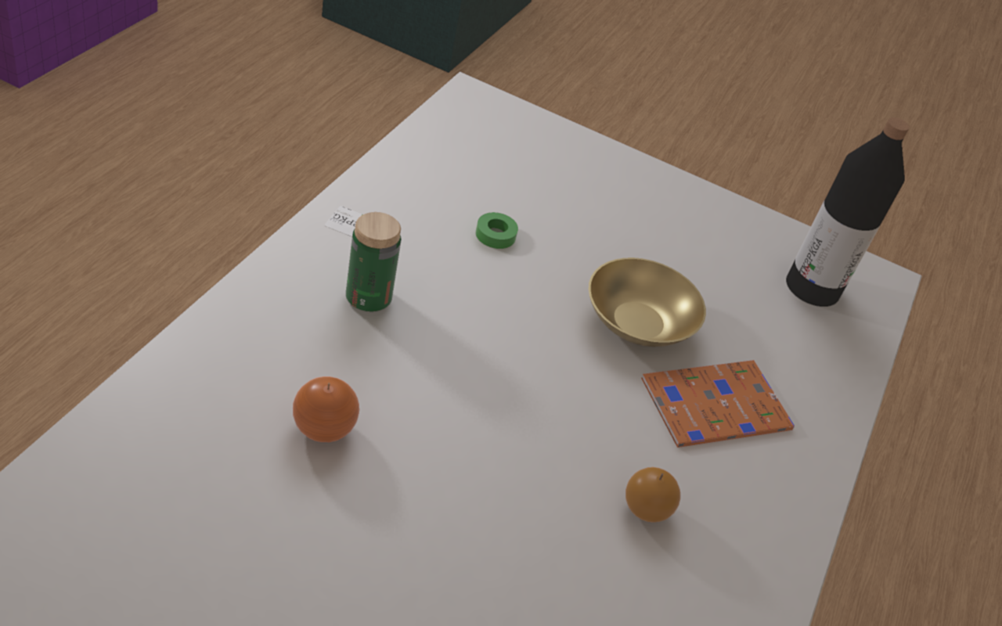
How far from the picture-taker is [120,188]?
2902 millimetres

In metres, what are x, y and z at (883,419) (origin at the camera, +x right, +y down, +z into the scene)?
(0.989, 0.276, 2.805)

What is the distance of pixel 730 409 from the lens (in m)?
1.47

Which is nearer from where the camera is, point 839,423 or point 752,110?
point 839,423

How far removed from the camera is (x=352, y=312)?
58.18 inches

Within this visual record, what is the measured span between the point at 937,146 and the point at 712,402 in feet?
9.12

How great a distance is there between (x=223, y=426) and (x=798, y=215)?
8.125ft

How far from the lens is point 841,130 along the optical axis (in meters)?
3.80

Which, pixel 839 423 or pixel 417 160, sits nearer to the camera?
pixel 839 423

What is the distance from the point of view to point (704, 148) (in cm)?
356.0

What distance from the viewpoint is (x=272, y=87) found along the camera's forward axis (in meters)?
3.36

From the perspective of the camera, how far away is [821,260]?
1.62 m

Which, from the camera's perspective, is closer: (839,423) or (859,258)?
(839,423)

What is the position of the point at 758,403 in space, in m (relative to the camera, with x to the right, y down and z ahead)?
(0.352, 0.124, 1.484)

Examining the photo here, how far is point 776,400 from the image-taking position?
4.903 ft

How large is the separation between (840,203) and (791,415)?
0.32 m

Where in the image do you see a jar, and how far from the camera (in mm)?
[373,261], 1413 mm

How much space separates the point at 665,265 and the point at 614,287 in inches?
3.30

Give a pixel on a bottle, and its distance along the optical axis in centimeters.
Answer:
(849,217), 155.5 centimeters
